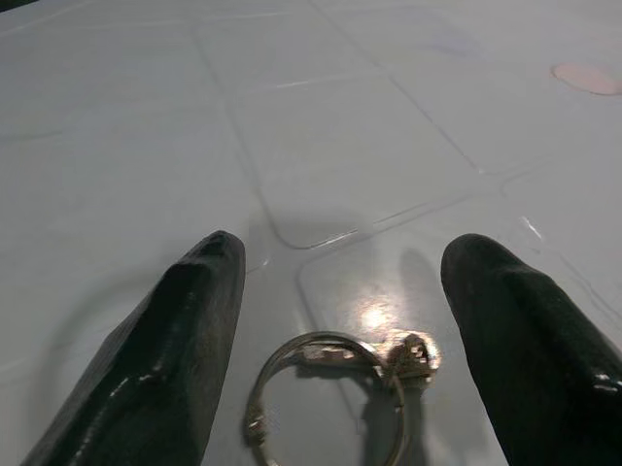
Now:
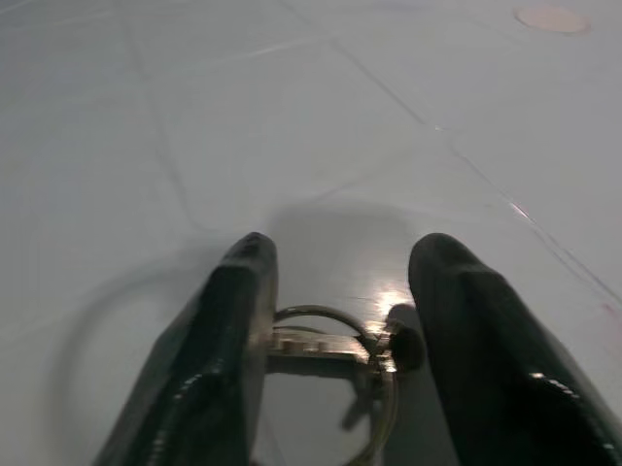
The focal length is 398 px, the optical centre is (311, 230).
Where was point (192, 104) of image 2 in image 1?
[266, 123]
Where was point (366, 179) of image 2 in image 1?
[429, 215]
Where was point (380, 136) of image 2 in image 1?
[438, 175]
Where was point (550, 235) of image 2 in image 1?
[592, 286]
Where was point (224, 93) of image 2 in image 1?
[294, 116]
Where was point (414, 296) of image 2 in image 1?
on the gripper
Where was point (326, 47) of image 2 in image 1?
[383, 81]
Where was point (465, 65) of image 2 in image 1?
[509, 115]
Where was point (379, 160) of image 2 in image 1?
[439, 199]
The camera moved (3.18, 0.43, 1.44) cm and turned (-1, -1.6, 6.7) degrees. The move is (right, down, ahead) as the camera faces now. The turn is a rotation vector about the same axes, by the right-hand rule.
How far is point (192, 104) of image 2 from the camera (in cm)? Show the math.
In image 1: (266, 123)
Lens distortion: small
Corrected for the turn = (266, 123) rotated by (1, 1.6, -6.7) degrees = (264, 121)
Disparity in x = 264 - 192 = 72 px
Pixels from centre = 264 - 311 = -47 px
Depth = (focal length * move right - pixels from centre * move ahead) / disparity = (398 * 3.18 - (-47) * 1.44) / 72 = (1265.64 - (-67.68)) / 72 = 1333.32 / 72 = 18.5 cm
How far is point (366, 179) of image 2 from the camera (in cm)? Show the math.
In image 1: (429, 215)
Lens distortion: small
Corrected for the turn = (429, 215) rotated by (1, 1.6, -6.7) degrees = (438, 193)
Disparity in x = 438 - 366 = 72 px
Pixels from centre = 438 - 311 = 127 px
Depth = (focal length * move right - pixels from centre * move ahead) / disparity = (398 * 3.18 - 127 * 1.44) / 72 = (1265.64 - 182.88) / 72 = 1082.76 / 72 = 15.0 cm
